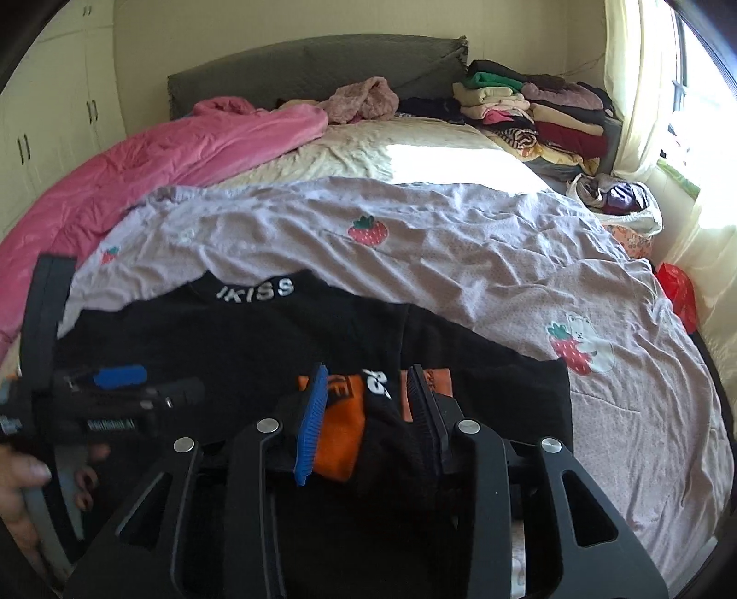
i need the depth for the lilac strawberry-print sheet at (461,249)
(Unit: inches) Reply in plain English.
The lilac strawberry-print sheet at (461,249) sits about 13.8 inches away.

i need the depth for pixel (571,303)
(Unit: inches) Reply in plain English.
Pixel (571,303) sits about 11.1 inches away.

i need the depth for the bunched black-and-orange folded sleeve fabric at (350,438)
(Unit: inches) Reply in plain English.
The bunched black-and-orange folded sleeve fabric at (350,438) sits about 6.7 inches away.

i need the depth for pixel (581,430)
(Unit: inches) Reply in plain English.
Pixel (581,430) sits about 6.8 inches away.

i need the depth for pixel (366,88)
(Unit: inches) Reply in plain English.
Pixel (366,88) sits about 49.1 inches away.

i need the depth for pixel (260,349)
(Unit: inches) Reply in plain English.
Pixel (260,349) sits about 9.9 inches away.

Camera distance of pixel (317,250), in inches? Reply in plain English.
It's roughly 14.4 inches from the lens.

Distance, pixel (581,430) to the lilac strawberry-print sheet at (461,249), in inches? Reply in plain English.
Just about 10.2 inches.

